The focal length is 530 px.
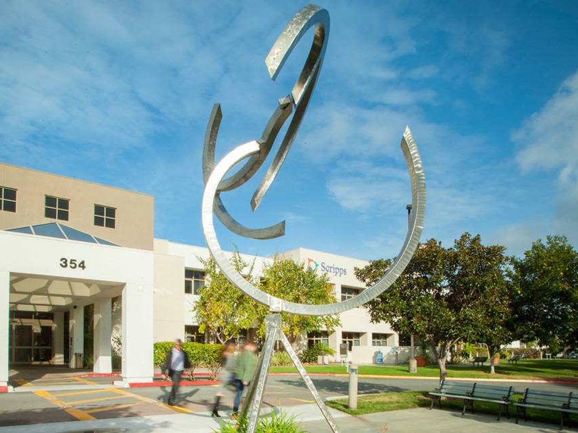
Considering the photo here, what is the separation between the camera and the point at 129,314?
61.7 ft

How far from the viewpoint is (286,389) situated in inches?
732

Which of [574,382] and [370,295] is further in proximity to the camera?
[574,382]

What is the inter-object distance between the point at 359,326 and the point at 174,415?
34411 mm

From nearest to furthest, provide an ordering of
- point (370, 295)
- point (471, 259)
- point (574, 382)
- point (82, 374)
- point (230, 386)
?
point (370, 295)
point (230, 386)
point (471, 259)
point (82, 374)
point (574, 382)

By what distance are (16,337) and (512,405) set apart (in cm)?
2789

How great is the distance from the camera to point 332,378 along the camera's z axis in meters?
25.0

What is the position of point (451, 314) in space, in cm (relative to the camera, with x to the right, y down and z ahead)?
(474, 285, 1548)

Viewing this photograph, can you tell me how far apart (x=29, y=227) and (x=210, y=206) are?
12.8m

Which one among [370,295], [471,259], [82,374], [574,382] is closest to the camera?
[370,295]

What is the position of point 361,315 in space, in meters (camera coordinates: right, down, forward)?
(6.13, 8.43, 45.10)

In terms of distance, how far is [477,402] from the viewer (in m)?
15.3

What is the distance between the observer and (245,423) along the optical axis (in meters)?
8.11

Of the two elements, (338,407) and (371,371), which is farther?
(371,371)

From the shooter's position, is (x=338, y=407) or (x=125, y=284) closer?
(x=338, y=407)

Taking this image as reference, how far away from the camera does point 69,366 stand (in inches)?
1079

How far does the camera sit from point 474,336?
15.6 m

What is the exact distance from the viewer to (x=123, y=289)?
1906cm

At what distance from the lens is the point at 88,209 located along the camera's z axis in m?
31.1

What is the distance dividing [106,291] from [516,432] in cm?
1609

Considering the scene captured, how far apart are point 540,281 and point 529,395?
19123 mm

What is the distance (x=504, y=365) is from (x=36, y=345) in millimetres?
35322

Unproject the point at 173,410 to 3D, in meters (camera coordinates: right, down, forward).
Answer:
(-2.74, 4.61, 12.58)
